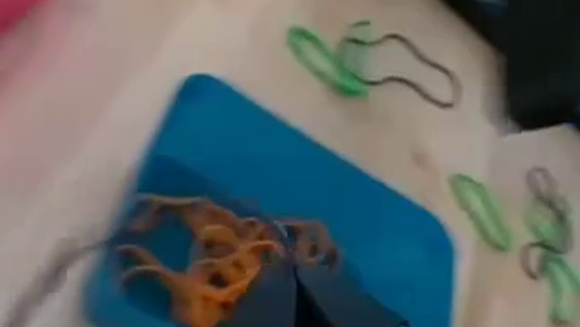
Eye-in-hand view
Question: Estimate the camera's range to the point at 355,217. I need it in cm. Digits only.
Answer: 34.2

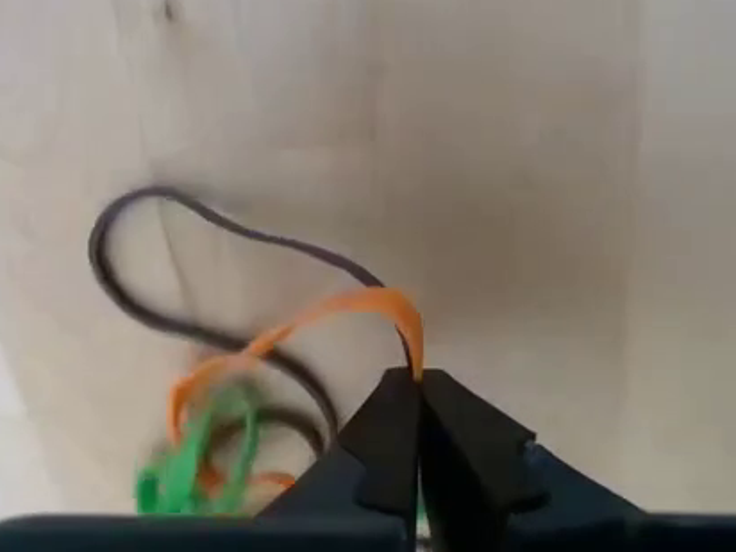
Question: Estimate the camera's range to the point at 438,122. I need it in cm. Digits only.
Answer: 11.0

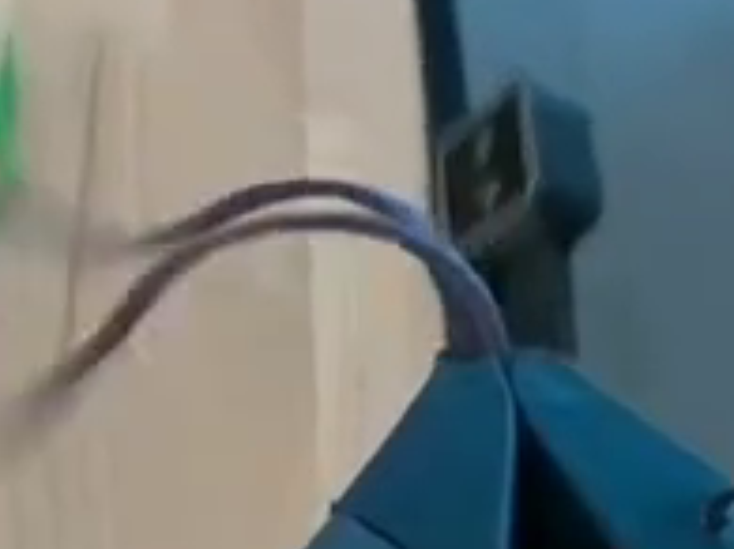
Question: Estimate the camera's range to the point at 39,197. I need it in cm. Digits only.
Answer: 32.4

